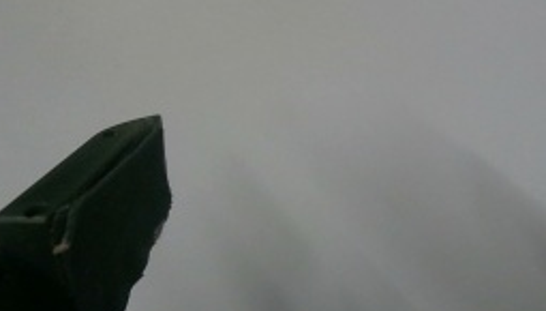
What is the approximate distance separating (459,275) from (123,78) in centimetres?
16.7

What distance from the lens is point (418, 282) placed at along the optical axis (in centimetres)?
14.6

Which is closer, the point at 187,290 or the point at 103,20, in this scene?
the point at 187,290

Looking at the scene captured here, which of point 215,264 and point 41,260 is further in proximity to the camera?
point 215,264

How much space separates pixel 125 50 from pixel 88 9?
1.88 inches

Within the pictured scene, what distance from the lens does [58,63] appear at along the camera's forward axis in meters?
0.24

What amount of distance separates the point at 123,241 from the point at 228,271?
85 mm

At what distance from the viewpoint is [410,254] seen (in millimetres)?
152

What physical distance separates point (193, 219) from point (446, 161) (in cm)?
9.5

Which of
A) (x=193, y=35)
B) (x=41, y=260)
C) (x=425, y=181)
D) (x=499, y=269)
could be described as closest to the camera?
(x=41, y=260)

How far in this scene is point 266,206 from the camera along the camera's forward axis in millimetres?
170

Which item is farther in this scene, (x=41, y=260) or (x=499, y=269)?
(x=499, y=269)

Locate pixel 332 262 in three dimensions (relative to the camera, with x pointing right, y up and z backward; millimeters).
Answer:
(20, -35, -154)

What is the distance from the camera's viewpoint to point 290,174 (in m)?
0.18

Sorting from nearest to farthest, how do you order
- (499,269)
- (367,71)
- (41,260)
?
(41,260) < (499,269) < (367,71)

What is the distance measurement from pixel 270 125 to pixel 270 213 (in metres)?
0.04

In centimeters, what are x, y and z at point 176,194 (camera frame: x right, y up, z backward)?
(-3.5, -1.4, -18.0)

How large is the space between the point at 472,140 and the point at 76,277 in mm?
149

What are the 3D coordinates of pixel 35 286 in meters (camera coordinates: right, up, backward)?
(-0.032, -0.017, -0.067)

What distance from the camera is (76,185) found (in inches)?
2.78

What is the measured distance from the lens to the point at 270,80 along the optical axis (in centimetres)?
20.7

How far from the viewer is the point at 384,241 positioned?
156 mm

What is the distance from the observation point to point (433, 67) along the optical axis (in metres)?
0.20
